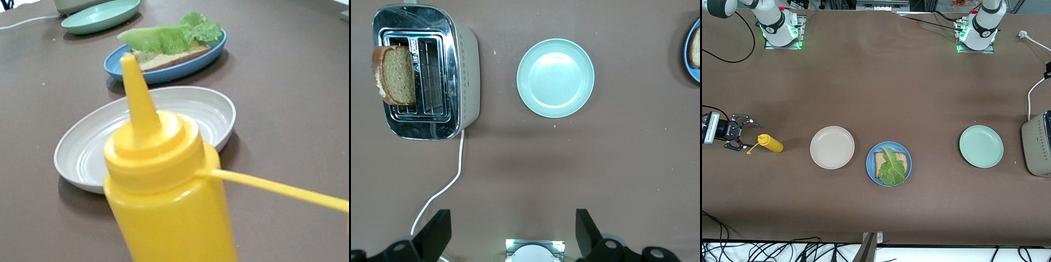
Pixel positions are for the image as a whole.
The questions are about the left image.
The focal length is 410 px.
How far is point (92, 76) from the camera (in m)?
0.695
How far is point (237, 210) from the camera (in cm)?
33.7
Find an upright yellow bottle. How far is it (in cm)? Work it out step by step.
Position in the image: (180, 252)
Opposite edges: (120, 229), (226, 209)
Span in pixels = √((226 - 120)² + (229 - 209)²) = 108 px
True span ≈ 4.4 cm
Depth = focal length · true span / span in pixels = 410 · 4.4 / 108 = 16.7 cm
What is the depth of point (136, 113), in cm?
14.5
